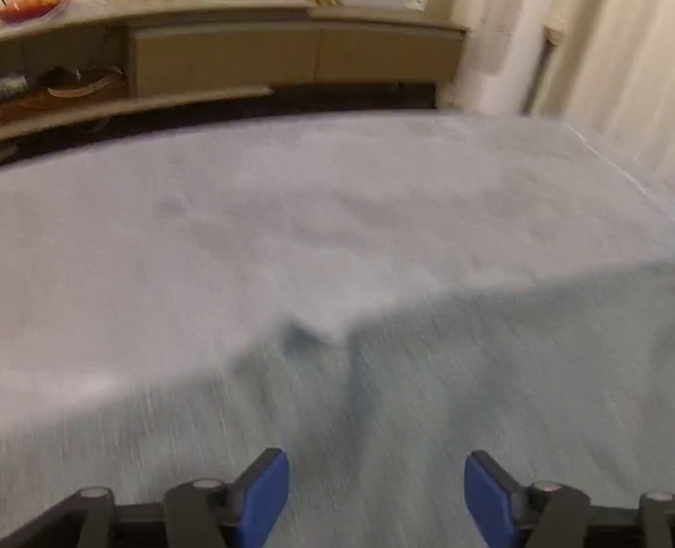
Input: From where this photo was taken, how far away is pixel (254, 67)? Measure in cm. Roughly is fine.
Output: Around 140 centimetres.
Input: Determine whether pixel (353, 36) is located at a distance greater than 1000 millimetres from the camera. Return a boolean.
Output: True
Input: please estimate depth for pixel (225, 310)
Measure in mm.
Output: Around 316 millimetres.
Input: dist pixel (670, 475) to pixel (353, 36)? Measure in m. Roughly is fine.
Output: Around 1.51 metres.
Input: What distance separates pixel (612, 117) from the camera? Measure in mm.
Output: Around 1711 millimetres.
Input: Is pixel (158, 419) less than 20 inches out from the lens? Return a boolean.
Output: True
